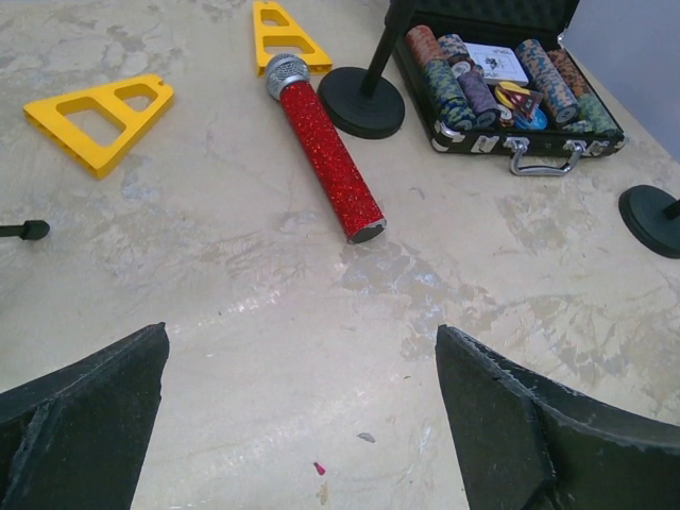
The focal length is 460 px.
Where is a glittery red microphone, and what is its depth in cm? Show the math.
Position in the image: (357, 211)
Edges: (307, 155), (340, 138)
Apparent size = sqrt((340 - 307)**2 + (155 - 138)**2) = 37 px
Real size ~ 3.7 cm
Distance from the camera = focal length * real size / apparent size = 460 * 3.7 / 37 = 46.0 cm
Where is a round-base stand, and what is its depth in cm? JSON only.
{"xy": [670, 236], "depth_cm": 57.3}
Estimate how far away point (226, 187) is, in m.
0.442
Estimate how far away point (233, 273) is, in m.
0.398
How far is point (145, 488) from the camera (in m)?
0.301
